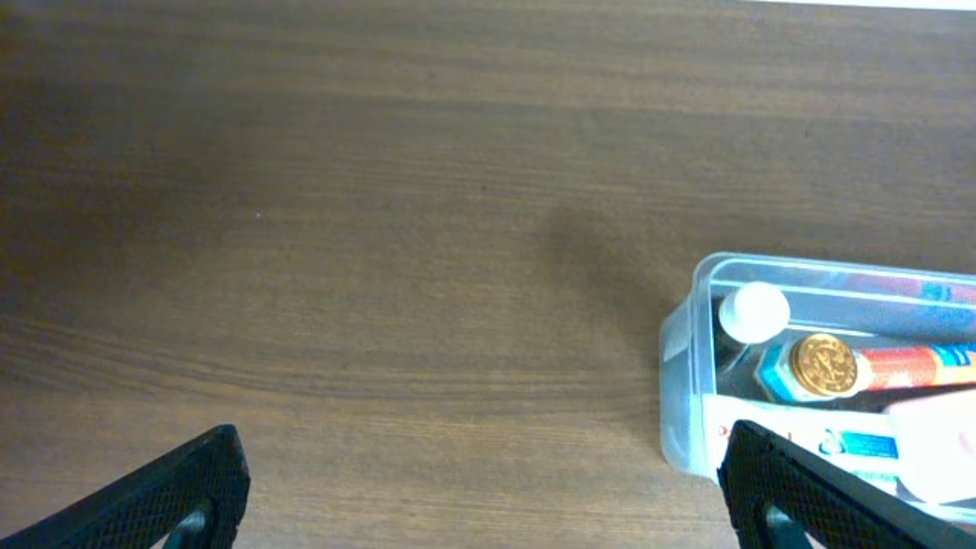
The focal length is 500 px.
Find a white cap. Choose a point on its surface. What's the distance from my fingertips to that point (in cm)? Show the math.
Where the fingertips would meet: at (484, 451), depth ≈ 9.5 cm
White cap: at (754, 311), depth ≈ 26.4 cm
Forward = object depth − fingertip depth = 26.4 − 9.5 = 16.9 cm
Right of the fingertips ≈ 14.3 cm
Down from the fingertips ≈ -1.4 cm
Distance = √(forward² + right² + down²) = √(16.9² + 14.3² + (-1.4)²) = 22.2 cm
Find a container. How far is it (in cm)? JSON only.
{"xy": [879, 305], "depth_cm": 32.6}
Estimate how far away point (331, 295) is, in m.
0.383
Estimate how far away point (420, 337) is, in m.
0.372
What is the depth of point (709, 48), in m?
0.482
